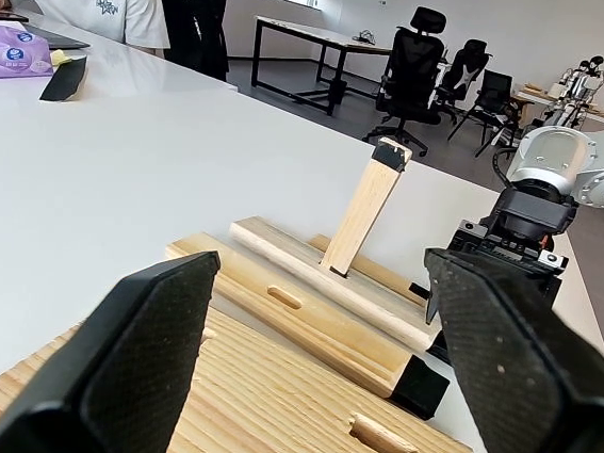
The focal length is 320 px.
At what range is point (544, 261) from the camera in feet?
0.774

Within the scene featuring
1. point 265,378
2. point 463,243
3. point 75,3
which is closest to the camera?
point 265,378

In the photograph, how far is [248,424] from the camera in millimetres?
171

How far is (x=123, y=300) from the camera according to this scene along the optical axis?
0.064 metres

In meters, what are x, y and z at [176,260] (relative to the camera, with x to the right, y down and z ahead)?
(-0.032, 0.009, 0.084)

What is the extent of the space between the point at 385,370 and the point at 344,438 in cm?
6.3

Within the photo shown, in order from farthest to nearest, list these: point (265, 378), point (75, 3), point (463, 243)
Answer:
1. point (75, 3)
2. point (463, 243)
3. point (265, 378)

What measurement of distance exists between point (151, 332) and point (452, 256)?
73 millimetres

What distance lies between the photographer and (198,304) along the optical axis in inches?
3.40

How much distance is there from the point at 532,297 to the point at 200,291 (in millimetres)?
77

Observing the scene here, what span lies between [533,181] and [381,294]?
0.521 feet

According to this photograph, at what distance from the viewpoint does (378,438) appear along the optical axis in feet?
0.607

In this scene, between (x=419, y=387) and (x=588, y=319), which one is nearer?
(x=419, y=387)

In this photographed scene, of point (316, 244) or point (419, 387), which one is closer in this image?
point (419, 387)

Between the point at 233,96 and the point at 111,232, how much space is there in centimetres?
56.4

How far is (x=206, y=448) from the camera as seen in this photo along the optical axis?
0.157m

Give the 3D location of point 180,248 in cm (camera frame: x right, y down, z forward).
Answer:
(-10.4, 1.9, 28.0)

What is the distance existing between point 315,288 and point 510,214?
166mm

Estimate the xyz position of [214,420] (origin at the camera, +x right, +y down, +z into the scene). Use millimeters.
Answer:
(-46, 102, 169)

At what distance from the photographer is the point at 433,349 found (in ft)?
0.857

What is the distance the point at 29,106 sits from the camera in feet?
1.637

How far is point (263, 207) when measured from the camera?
400 millimetres

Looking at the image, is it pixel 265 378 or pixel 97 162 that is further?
pixel 97 162
